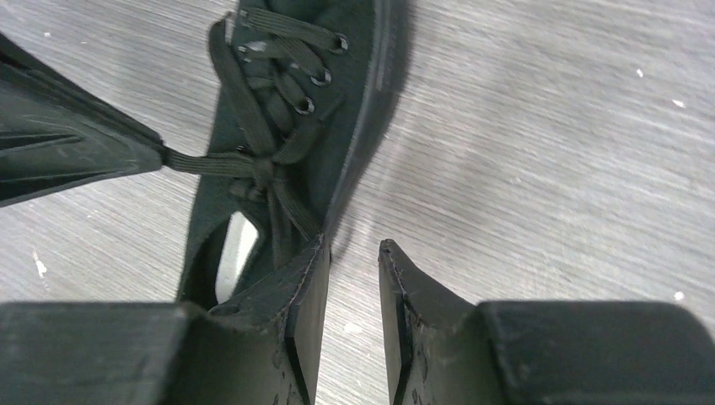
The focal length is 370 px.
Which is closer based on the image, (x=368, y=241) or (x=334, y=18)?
(x=334, y=18)

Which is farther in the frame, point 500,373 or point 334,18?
point 334,18

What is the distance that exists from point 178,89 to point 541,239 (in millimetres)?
242

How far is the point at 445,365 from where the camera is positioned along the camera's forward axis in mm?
52

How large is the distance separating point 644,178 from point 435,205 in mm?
100

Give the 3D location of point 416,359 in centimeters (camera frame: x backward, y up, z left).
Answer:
(-6.1, -2.6, -0.9)

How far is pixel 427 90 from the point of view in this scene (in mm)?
196

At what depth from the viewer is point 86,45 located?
0.260m

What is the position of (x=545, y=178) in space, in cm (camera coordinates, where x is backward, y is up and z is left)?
(-18.5, 1.3, -9.5)

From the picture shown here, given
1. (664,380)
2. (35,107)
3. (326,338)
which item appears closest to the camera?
(664,380)

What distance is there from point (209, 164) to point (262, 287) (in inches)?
4.23

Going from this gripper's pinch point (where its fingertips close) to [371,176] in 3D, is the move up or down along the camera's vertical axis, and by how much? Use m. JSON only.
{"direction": "up", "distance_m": 0.032}

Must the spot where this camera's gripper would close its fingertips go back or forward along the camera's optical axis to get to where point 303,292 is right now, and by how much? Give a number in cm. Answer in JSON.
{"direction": "back", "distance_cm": 6.1}

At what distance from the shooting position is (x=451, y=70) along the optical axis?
19.1cm

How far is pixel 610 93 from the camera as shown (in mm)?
171

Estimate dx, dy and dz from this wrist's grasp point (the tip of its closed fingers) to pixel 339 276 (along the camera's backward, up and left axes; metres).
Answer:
(-0.077, -0.028, 0.010)

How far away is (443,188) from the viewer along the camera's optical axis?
20.1 centimetres

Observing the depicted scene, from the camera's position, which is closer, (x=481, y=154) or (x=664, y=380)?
(x=664, y=380)

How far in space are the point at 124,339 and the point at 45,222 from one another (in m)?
0.359

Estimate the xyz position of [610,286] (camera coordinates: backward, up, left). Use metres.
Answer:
(-0.183, -0.042, -0.127)

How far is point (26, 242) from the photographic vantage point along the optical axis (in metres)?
0.310

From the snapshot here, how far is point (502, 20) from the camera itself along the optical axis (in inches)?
7.10

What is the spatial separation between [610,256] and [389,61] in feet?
0.481

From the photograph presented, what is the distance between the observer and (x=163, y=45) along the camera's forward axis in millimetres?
241

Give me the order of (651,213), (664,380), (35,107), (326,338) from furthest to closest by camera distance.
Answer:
1. (326,338)
2. (651,213)
3. (35,107)
4. (664,380)

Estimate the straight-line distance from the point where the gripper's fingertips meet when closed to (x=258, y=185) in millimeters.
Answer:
55

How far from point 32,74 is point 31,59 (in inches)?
0.45
